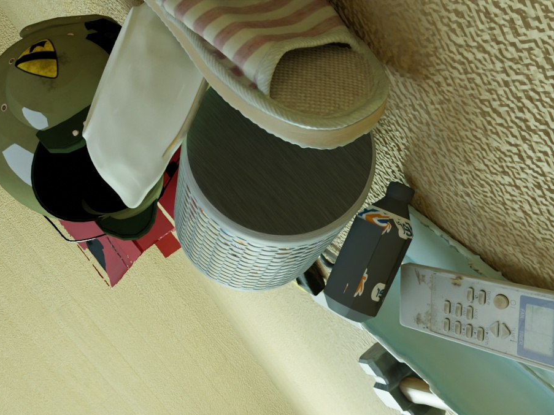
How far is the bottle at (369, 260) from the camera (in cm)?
43.7
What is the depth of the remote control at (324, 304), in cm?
84.3
